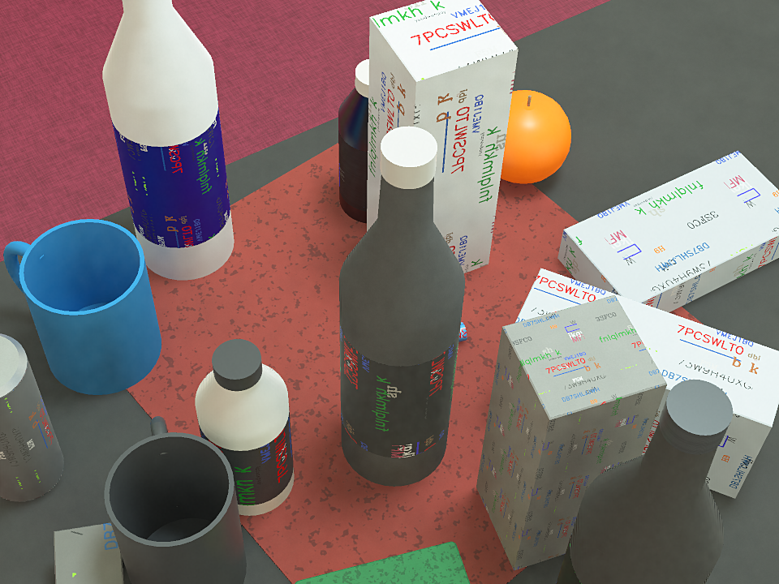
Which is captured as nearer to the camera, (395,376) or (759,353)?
(395,376)

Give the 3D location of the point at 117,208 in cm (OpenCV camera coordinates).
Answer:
(-43.7, -13.5, 199.5)

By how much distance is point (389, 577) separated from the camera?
795mm

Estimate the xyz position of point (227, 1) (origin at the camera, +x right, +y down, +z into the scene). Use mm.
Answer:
(-301, -541, 2312)

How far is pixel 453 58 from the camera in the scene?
2.653 ft

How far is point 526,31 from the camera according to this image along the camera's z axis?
2.280 m

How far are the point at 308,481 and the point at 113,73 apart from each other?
311mm

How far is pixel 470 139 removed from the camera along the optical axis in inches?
34.08

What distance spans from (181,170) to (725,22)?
0.585 metres

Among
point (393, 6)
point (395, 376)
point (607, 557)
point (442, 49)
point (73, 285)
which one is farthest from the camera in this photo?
point (393, 6)

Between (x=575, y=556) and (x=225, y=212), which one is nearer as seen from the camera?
(x=575, y=556)

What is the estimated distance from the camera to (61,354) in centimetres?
87.9

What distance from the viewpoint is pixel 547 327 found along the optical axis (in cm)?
72.0

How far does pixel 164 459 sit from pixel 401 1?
1.678 metres

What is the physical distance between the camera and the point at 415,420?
2.645 ft

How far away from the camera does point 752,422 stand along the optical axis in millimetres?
800

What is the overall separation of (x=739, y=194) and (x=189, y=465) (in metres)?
0.496
